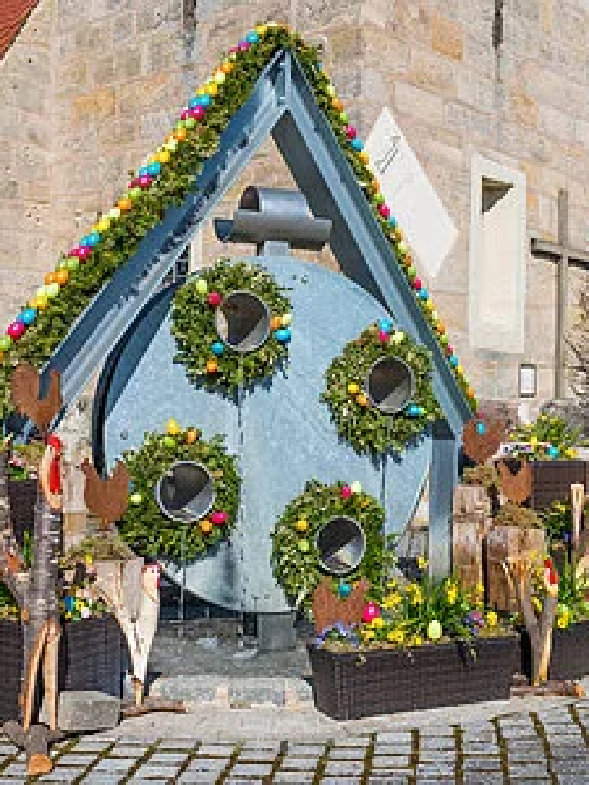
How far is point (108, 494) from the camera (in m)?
4.01
